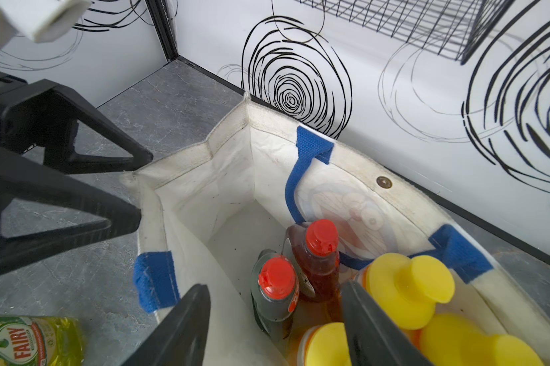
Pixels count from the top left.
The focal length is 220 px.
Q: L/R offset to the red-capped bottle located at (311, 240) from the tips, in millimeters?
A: 33 right
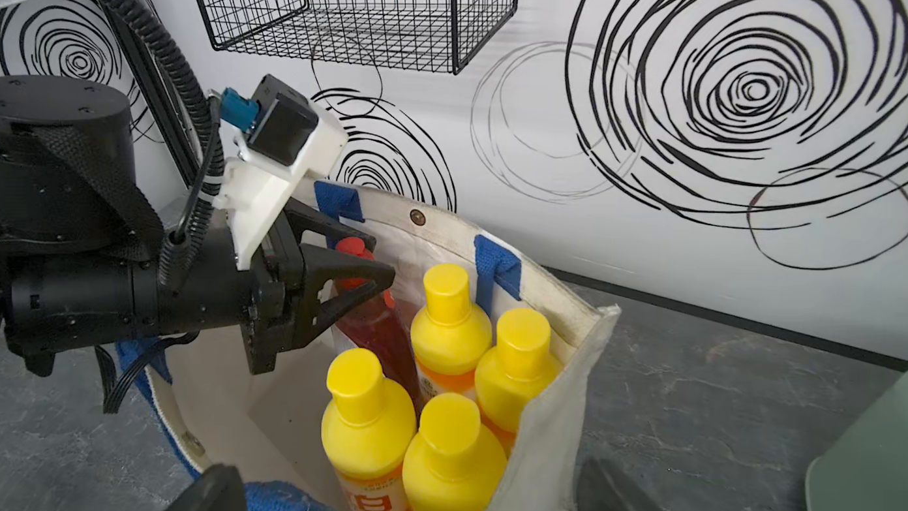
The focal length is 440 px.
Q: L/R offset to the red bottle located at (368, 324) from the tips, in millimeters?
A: 33 left
